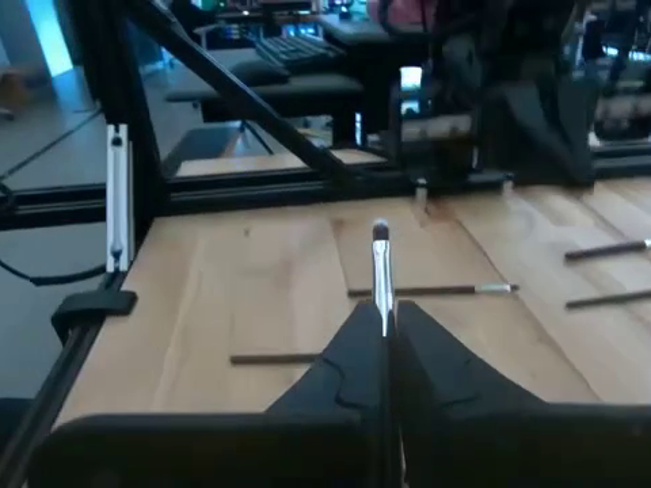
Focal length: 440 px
### Work out how far the point at <65, 109> is from the camera's viewpoint.
A) 6.713m
B) 4.083m
C) 11.036m
D) 18.144m
B

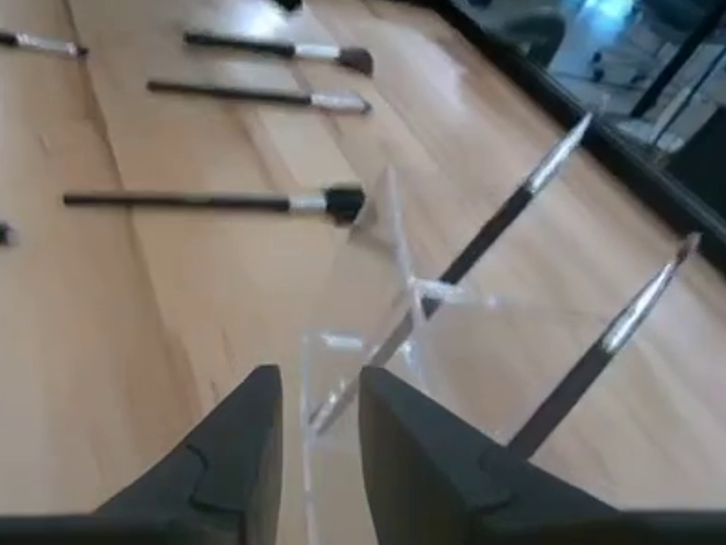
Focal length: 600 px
### Work out how far the point at <213, 475> is from the camera's viewpoint.
A) 0.063m
B) 0.120m
A

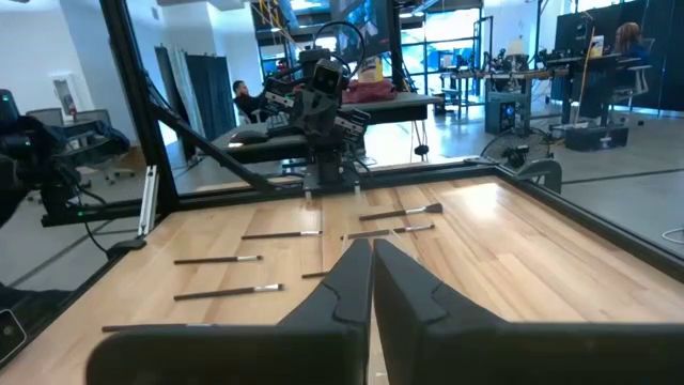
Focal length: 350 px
### Work out how far the point at <280, 250> is from the camera's viewpoint.
A) 1.155m
B) 0.537m
B

